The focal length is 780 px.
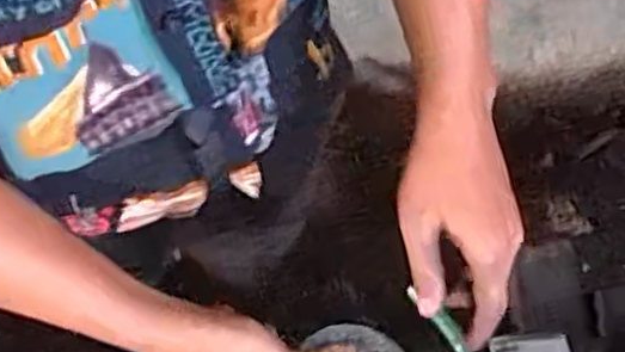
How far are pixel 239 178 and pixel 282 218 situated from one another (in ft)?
0.808

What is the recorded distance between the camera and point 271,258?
78.4 cm

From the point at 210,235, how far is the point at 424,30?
0.377 metres

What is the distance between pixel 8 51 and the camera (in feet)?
1.018

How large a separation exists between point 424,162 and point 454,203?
0.030 m

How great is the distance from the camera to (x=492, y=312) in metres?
0.492

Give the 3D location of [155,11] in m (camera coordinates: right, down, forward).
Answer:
(-0.069, -0.072, 0.346)

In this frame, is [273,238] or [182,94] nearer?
[182,94]

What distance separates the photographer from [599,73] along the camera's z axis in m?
1.441

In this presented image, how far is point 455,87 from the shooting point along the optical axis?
45.4 cm

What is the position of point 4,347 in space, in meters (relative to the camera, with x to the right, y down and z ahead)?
(-0.283, 0.158, 0.692)

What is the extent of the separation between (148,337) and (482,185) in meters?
0.215

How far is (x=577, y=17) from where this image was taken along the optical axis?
1.224 meters

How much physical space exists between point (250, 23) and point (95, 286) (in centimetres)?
17.7

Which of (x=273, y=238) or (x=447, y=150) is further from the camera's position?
(x=273, y=238)

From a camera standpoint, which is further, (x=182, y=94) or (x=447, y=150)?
(x=447, y=150)

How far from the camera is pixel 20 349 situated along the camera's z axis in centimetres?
69.9

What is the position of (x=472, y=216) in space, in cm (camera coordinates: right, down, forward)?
(9.5, 2.5, 47.0)

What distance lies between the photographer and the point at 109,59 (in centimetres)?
36.2

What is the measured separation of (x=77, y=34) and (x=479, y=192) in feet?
0.833

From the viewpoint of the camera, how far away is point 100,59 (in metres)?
0.359

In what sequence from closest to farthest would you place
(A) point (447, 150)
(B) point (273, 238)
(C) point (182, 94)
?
(C) point (182, 94) < (A) point (447, 150) < (B) point (273, 238)

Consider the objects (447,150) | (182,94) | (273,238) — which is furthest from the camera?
(273,238)
